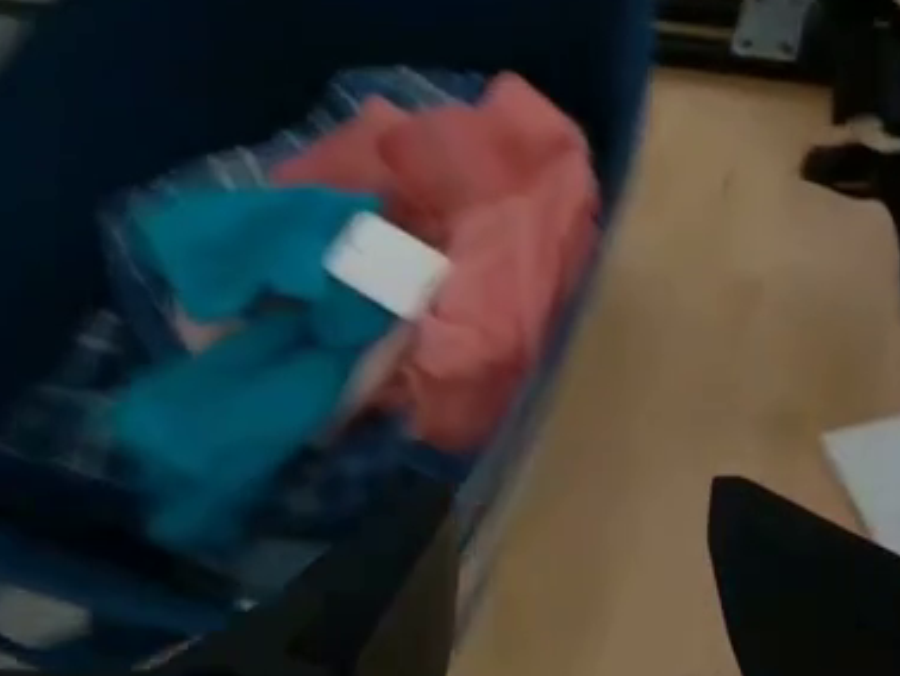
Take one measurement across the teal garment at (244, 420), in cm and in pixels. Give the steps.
Real size ≈ 16.9 cm
Opposite edges: (226, 549), (278, 188)
Apparent size = √((278 - 226)² + (549 - 188)²) = 365 px
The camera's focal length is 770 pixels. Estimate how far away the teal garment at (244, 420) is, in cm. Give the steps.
Depth = focal length × real size / apparent size = 770 × 16.9 / 365 = 35.7 cm
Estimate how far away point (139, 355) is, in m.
0.395
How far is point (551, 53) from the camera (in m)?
0.464
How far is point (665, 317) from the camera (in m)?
0.551
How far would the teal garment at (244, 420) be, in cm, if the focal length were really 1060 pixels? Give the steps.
Depth = focal length × real size / apparent size = 1060 × 16.9 / 365 = 49.1 cm
